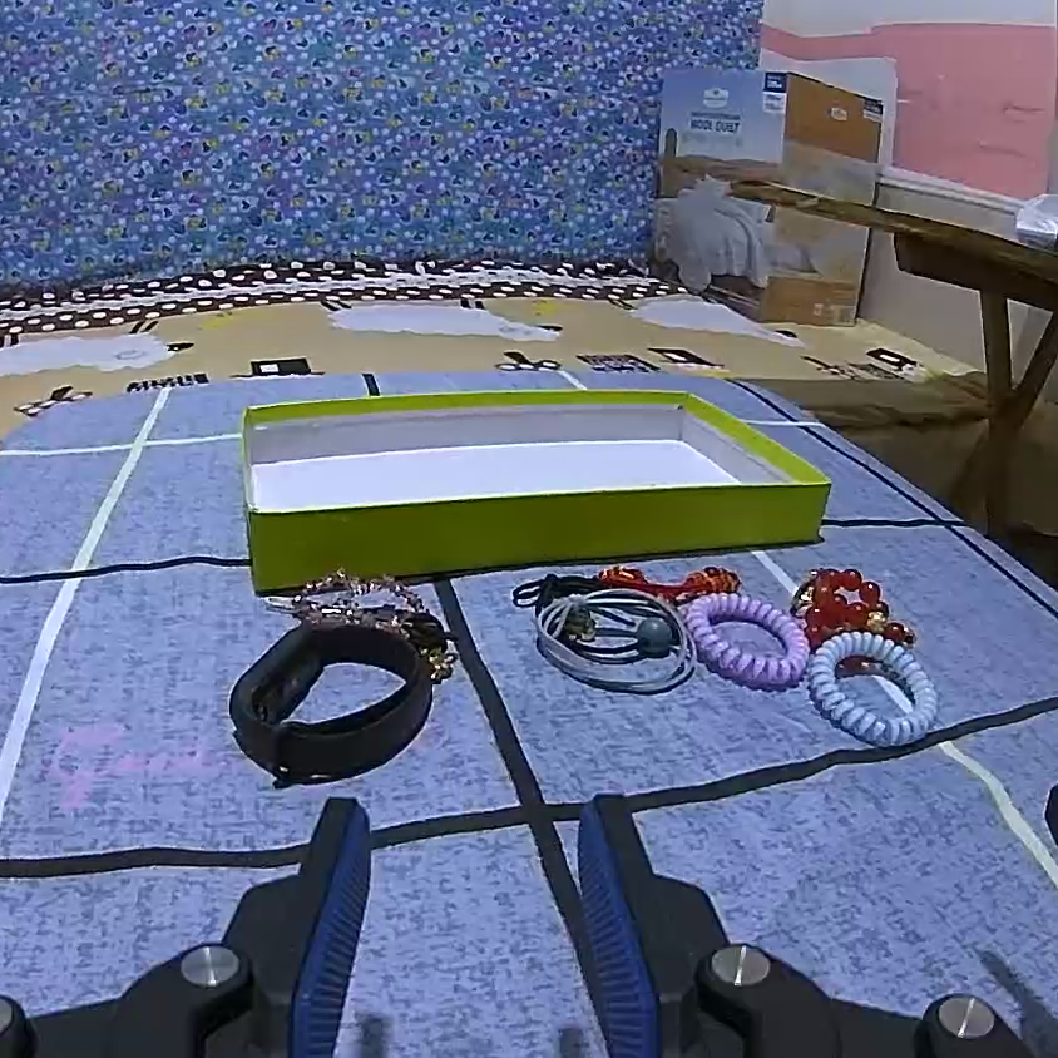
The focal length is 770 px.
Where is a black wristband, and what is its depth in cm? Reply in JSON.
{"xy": [325, 750], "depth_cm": 21.4}
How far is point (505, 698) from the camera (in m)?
0.248
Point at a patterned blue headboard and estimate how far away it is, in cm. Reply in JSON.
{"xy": [192, 88], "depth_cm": 114.2}
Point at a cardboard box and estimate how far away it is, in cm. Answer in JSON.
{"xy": [728, 122], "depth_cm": 122.6}
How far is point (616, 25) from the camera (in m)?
1.290
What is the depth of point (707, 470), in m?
0.440
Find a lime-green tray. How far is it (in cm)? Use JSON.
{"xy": [456, 478], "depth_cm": 40.6}
